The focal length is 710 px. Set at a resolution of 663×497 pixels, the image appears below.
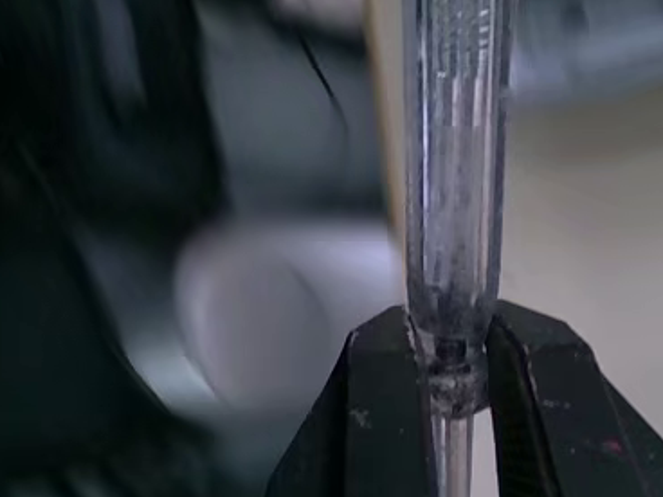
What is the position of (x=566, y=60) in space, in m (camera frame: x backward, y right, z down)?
(-0.162, 0.055, -0.044)

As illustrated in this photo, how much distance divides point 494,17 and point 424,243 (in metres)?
0.029

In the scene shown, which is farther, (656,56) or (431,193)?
(656,56)

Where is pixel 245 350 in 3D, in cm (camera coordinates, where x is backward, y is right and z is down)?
(-32.0, -3.7, 4.6)

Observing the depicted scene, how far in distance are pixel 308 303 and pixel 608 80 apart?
0.633 ft

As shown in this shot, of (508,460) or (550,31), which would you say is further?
(550,31)

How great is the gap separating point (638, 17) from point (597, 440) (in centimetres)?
13.1

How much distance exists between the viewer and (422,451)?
0.062 m

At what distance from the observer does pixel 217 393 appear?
1.071 ft

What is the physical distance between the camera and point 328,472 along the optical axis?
6.5 centimetres

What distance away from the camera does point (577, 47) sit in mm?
163

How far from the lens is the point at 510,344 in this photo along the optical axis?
0.079 meters

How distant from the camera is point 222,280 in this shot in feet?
1.086

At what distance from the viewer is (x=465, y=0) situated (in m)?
0.076

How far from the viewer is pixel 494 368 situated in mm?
86
